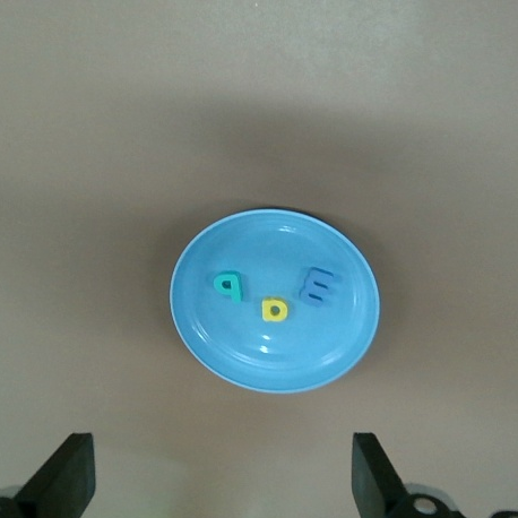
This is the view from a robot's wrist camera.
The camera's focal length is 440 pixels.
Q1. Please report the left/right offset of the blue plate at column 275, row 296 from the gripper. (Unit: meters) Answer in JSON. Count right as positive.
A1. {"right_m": 0.032}

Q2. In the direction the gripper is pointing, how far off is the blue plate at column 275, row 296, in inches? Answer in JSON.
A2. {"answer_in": 10.6}

